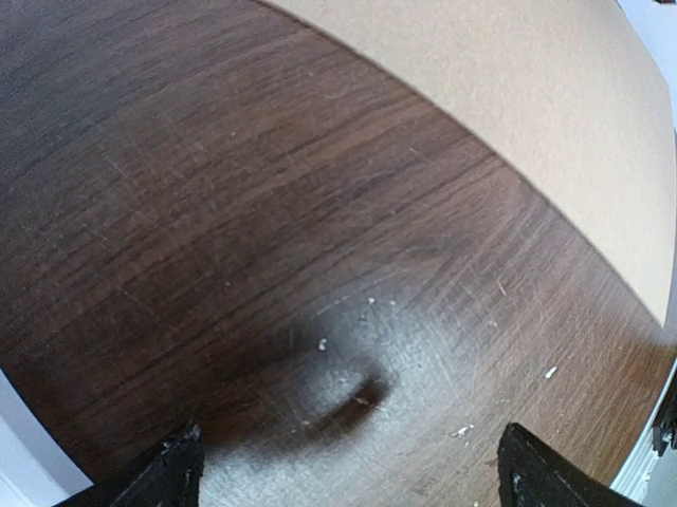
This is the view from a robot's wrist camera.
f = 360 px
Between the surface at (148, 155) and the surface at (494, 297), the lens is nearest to the surface at (148, 155).
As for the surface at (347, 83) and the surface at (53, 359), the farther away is the surface at (347, 83).
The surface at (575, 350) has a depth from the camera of 16 cm.
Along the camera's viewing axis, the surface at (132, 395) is 9 cm out.
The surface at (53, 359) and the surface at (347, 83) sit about 13 cm from each other.
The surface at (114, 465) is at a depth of 8 cm.
